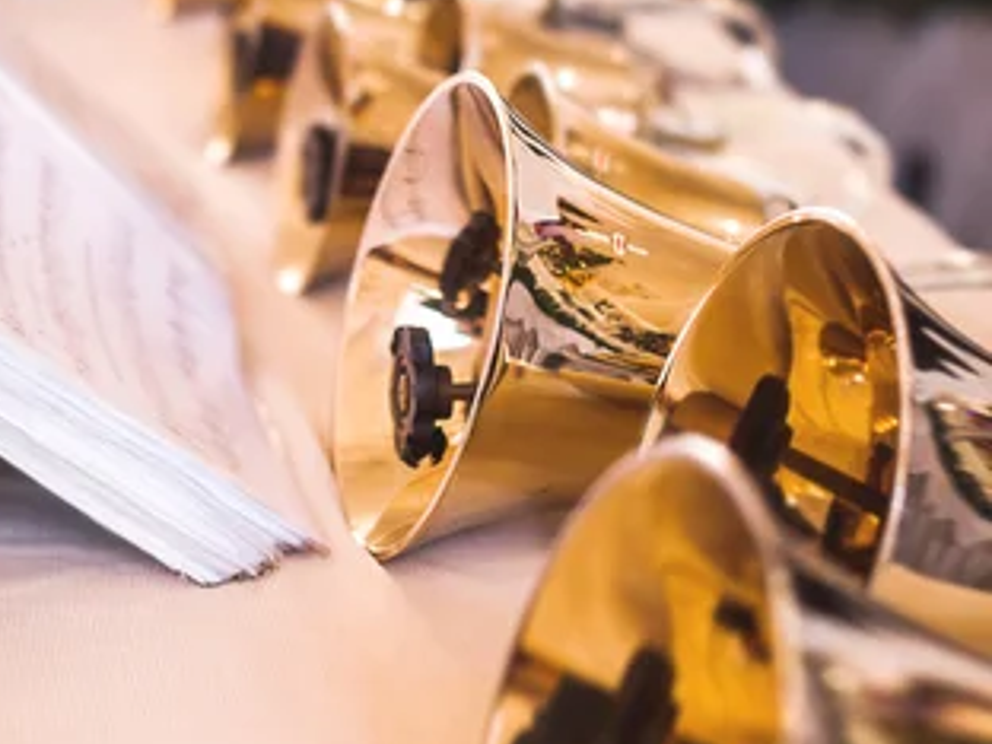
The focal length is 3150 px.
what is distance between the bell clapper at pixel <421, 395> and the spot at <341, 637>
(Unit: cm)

5.6 cm

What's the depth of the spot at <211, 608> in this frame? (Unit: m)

0.574 m

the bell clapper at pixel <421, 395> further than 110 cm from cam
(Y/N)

N

